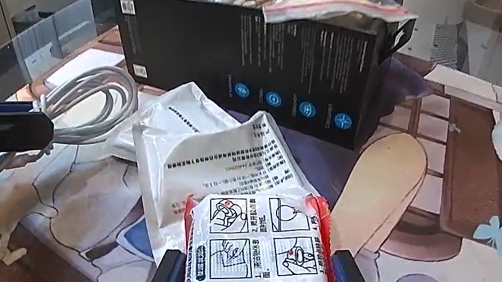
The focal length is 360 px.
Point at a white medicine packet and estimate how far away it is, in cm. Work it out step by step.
Location: (255, 267)
Endpoints: (186, 264), (326, 260)
Span in the image = √((326 − 186)² + (264 − 260)²) = 140 px
True span ≈ 4.3 cm
Depth = focal length × true span / span in the image = 360 × 4.3 / 140 = 11.1 cm
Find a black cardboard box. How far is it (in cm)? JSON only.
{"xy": [314, 76], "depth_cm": 18.3}
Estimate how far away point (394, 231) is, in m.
0.165
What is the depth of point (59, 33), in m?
0.358
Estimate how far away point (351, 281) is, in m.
0.095
